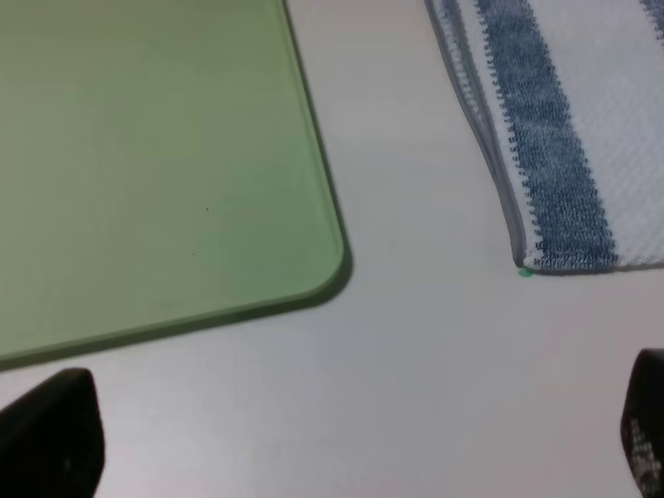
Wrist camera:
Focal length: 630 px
[request] Which is closer to where the photo was taken from, the spot at (86, 116) or the spot at (497, 409)? Return JSON.
[reply] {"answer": "spot at (497, 409)"}
[request] How far from the camera would you say the spot at (186, 386) is (cm)? Return JSON.
[reply] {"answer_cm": 37.2}
[request] Quick one: depth of the spot at (538, 198) (cm)? Return JSON.
[reply] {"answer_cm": 41.6}
[request] Nearer to camera: the spot at (166, 443), or the spot at (493, 102)? Return JSON.
[reply] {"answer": "spot at (166, 443)"}
